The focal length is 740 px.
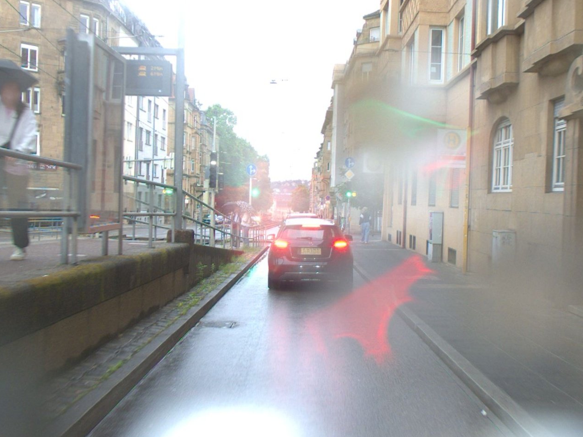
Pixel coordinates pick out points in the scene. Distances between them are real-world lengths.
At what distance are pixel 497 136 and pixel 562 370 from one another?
11076 mm

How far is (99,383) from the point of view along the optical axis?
6.16m

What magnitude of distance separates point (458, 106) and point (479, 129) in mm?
2834

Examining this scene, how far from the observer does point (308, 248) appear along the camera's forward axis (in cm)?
1480

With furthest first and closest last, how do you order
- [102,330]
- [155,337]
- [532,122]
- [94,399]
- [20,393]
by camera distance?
1. [532,122]
2. [155,337]
3. [102,330]
4. [94,399]
5. [20,393]

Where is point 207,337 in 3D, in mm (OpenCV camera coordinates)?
(-1049, 1421, 9409)

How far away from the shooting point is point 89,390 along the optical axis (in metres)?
5.87

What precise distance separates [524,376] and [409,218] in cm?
2415

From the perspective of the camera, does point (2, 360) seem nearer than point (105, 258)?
Yes

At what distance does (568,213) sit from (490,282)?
4.68m

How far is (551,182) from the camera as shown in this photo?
43.3 ft

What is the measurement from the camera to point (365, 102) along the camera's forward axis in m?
65.0

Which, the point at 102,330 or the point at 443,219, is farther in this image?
the point at 443,219

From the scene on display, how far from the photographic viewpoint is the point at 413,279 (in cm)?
1704

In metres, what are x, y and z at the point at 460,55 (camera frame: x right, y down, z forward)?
(5.01, -4.61, 21.93)

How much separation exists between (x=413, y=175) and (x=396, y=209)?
535 cm

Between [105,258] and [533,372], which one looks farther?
[105,258]

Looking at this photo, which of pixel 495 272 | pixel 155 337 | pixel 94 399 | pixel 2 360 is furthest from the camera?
pixel 495 272

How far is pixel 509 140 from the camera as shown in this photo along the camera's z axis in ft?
53.8

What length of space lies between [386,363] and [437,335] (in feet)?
4.73

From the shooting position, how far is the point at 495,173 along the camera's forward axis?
1730 cm

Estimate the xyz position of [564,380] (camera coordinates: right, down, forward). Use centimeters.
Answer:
(245, 138, 658)

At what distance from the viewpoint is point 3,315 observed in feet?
15.2
